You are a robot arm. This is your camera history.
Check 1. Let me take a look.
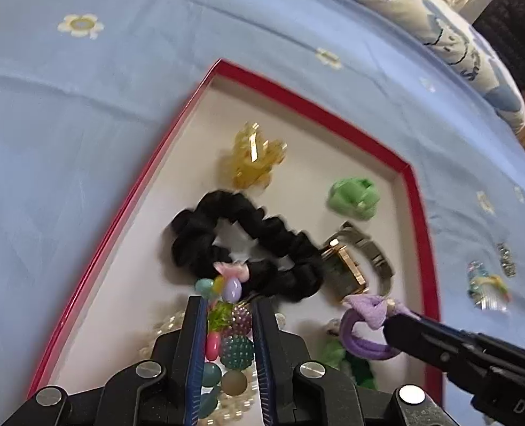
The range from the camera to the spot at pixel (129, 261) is 6.1 inches.
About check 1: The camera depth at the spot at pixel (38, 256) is 5.2 inches.
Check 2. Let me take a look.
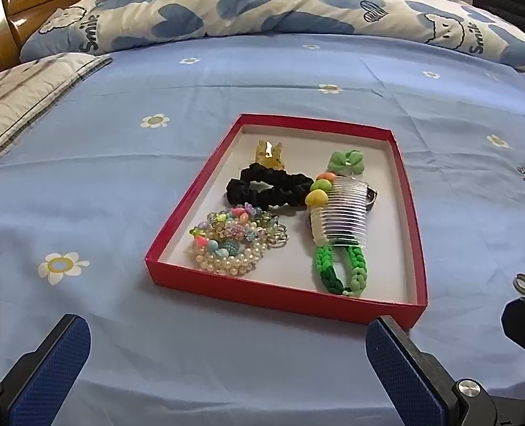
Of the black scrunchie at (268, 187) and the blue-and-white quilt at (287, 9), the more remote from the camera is the blue-and-white quilt.
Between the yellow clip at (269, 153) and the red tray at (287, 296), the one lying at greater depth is the yellow clip.
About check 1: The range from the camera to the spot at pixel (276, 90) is 11.0 inches.
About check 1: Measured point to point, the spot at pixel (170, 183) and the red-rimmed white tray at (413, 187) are 8.7 inches apart.
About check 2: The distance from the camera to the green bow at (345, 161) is 14.7 inches.
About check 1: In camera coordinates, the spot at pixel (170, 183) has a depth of 7.7 inches.
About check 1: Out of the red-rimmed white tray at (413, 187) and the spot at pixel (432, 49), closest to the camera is the red-rimmed white tray at (413, 187).
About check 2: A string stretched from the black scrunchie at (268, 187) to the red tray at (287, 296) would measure 4.9 inches.
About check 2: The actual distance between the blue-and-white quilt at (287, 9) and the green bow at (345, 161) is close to 28.0 inches.
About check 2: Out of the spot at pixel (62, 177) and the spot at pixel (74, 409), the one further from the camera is the spot at pixel (62, 177).
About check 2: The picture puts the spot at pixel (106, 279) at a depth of 9.8 inches.
